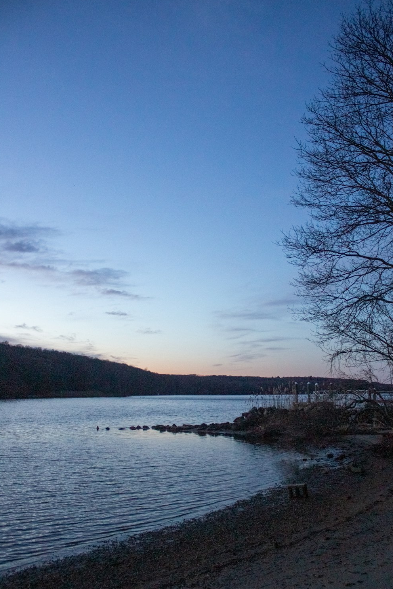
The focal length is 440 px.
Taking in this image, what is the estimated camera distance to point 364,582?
5259 millimetres

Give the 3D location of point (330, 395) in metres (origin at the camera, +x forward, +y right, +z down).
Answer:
(15.04, 4.56, 3.45)

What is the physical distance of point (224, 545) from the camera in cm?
822

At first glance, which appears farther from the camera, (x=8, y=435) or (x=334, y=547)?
(x=8, y=435)

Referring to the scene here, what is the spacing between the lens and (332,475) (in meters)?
14.8

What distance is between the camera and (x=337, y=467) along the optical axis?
16.5 metres

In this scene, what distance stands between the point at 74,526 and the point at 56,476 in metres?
6.37

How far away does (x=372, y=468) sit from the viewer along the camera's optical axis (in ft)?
49.9

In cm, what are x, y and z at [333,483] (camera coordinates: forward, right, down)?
(1345, 418, 576)

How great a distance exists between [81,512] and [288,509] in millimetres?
5166

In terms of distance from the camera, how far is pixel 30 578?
280 inches

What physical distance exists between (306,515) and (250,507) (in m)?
1.77

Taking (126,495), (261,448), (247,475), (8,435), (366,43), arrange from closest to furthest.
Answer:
(366,43)
(126,495)
(247,475)
(261,448)
(8,435)

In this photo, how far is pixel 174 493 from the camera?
13321 millimetres

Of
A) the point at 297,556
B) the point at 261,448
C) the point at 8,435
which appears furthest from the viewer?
the point at 8,435

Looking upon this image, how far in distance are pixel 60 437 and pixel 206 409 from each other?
137ft

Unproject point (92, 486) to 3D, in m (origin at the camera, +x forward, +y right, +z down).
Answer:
(14.29, -3.38, 6.22)

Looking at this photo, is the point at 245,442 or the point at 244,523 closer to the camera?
the point at 244,523

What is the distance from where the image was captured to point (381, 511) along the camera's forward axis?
9.12 m

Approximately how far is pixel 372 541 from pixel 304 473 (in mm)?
9115

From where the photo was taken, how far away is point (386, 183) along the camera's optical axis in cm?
900

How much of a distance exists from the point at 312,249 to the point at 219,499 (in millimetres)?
7722

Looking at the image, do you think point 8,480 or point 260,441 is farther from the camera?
point 260,441
